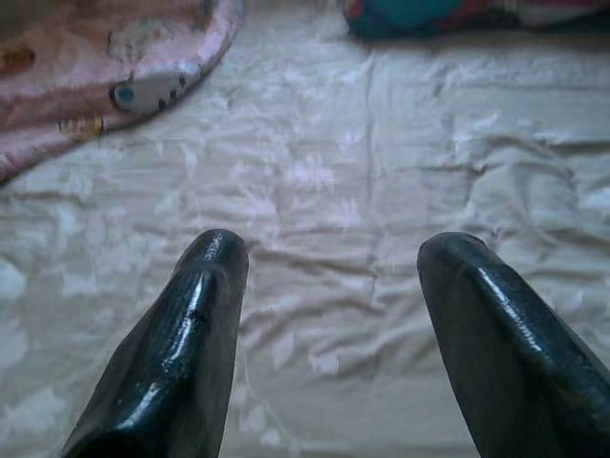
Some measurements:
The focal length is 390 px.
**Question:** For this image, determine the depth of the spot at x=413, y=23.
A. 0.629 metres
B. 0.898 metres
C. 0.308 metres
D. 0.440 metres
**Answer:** B.

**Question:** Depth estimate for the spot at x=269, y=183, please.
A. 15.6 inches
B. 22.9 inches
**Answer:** B.

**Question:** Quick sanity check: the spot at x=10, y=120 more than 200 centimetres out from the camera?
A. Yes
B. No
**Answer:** B.

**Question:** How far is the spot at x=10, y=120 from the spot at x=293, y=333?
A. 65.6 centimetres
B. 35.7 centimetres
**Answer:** A.

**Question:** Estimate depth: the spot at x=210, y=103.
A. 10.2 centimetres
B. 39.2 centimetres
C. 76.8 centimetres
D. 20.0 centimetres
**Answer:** C.

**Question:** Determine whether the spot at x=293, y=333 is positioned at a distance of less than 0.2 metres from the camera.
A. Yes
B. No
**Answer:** B.

